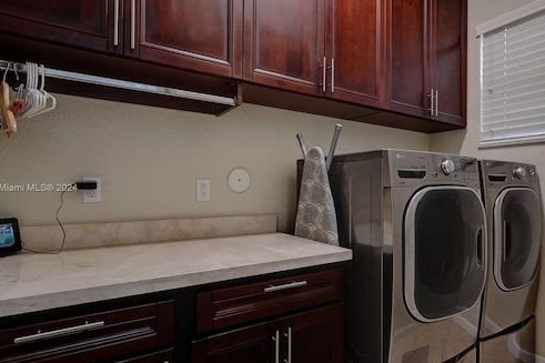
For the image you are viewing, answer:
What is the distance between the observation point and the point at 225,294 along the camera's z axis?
103cm

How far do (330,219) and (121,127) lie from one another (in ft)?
3.55

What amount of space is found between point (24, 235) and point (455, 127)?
2.74 meters

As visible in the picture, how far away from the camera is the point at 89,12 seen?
3.76 ft

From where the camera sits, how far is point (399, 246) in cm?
122

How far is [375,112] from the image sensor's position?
6.39ft

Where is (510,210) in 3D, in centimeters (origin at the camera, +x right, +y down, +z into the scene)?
(138, 17, 169)

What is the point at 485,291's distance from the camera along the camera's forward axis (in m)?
1.56

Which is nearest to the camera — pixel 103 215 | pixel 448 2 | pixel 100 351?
pixel 100 351

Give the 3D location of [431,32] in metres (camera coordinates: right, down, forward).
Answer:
(1.10, -1.02, 2.08)

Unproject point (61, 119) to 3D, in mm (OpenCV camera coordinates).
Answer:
(-910, -268, 1402)

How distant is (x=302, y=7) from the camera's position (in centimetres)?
155

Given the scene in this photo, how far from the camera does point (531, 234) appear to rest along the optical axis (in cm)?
181

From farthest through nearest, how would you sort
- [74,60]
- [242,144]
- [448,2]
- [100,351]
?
[448,2] > [242,144] > [74,60] > [100,351]

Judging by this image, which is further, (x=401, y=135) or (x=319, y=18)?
(x=401, y=135)

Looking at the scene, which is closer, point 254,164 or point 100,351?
point 100,351

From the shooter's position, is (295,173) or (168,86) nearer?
(168,86)

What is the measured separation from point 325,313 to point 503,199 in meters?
1.24

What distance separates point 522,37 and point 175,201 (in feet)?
8.21

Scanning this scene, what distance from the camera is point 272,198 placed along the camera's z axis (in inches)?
74.3

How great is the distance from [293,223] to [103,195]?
1.04 metres

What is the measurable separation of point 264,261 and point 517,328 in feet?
5.88

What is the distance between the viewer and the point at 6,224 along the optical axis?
1246mm
